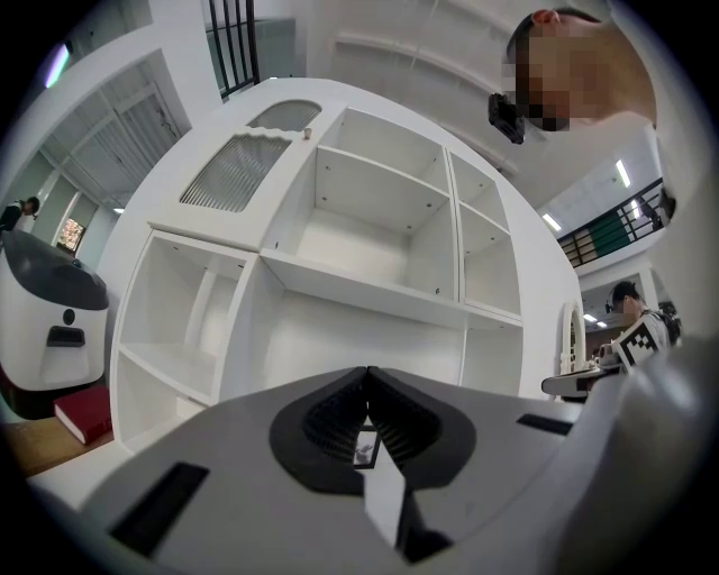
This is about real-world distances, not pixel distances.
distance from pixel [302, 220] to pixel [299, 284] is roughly 210mm
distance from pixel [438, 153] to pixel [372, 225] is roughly 405mm
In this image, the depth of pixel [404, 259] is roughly 612mm.
